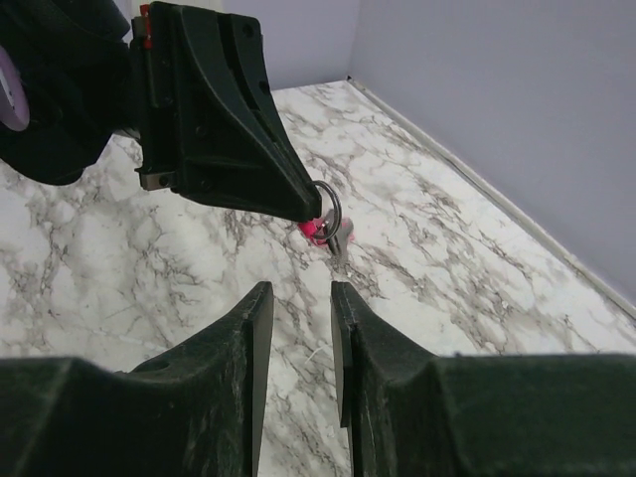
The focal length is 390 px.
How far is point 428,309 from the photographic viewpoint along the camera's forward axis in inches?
18.95

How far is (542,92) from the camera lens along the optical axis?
1.872 ft

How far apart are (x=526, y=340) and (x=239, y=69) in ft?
1.461

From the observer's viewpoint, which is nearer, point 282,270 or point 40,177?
point 40,177

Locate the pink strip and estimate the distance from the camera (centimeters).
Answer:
(314, 231), 20.0 centimeters

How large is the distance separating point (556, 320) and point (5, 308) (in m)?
0.642

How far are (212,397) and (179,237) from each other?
473 millimetres

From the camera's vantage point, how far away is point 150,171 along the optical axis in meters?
0.218

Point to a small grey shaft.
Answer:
(340,241)

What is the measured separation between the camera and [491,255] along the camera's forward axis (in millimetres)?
560

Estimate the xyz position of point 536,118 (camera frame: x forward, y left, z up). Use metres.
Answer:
(0.589, -0.329, 0.185)

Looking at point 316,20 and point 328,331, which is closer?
point 328,331

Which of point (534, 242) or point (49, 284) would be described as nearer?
point (49, 284)

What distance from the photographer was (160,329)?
41.5 cm

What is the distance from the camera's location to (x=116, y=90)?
9.72 inches

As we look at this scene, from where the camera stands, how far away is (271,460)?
1.133 ft

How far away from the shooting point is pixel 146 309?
42.8 cm

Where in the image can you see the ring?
[329, 208]

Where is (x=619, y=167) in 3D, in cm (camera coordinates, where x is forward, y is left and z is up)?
(51.5, -39.9, 9.7)

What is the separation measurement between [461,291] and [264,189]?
1.249 ft
